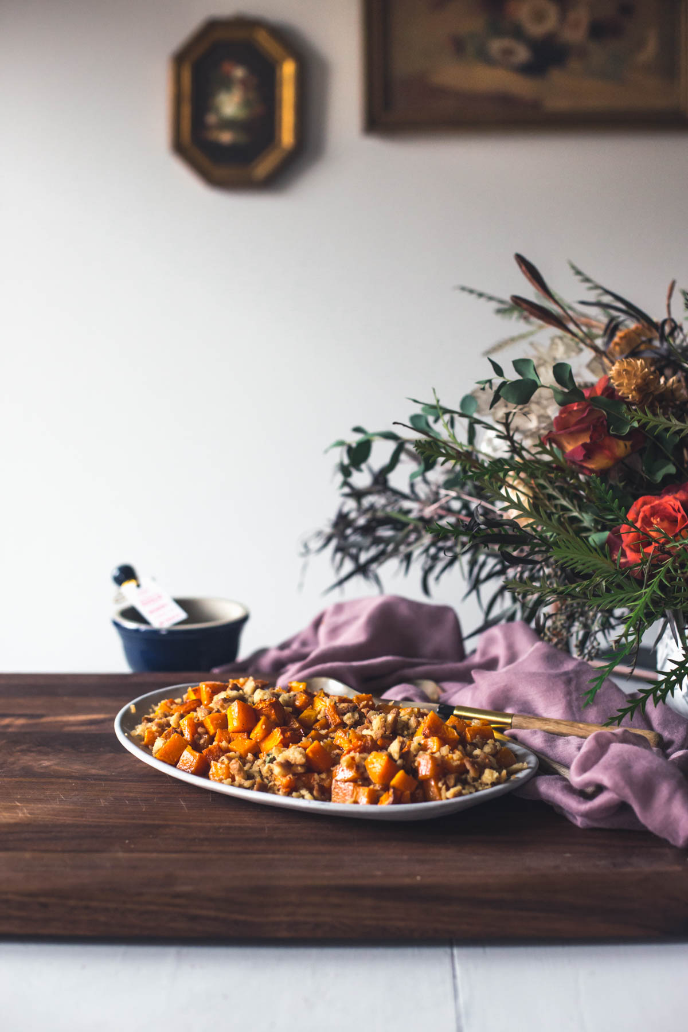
[request] What's the depth to the blue ceramic bowl? Report lengths in cm.
[reply] approx. 116.7 centimeters
[request] quick check: the squash and crumb dish or the framed floral painting @ 236,102 closer to cam?
[reply] the squash and crumb dish
[request] please estimate depth for the oval white platter
Report lengths in cm.
[reply] approx. 82.3 centimeters
